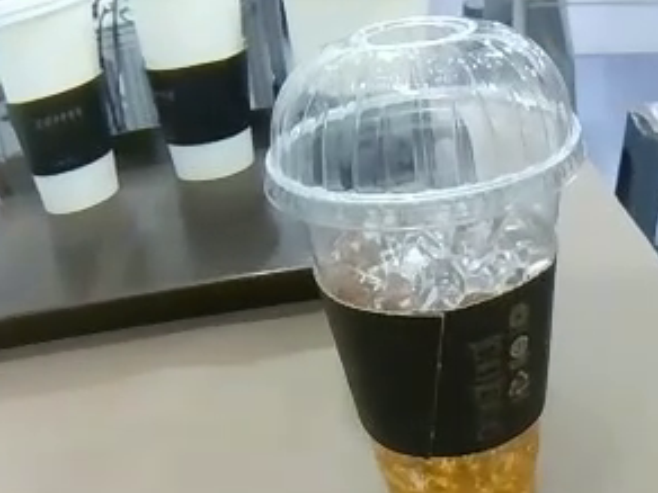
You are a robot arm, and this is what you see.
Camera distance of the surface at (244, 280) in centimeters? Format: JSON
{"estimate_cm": 43.5}

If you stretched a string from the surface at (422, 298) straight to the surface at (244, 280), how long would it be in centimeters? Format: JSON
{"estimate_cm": 22.5}

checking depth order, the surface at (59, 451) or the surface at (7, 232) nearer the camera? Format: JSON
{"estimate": "surface at (59, 451)"}

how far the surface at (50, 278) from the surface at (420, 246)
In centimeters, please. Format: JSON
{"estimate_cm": 37.4}

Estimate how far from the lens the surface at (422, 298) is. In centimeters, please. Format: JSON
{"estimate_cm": 22.1}

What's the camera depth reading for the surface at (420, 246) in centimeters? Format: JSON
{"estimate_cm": 21.2}

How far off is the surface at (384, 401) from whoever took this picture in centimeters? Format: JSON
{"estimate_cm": 25.0}

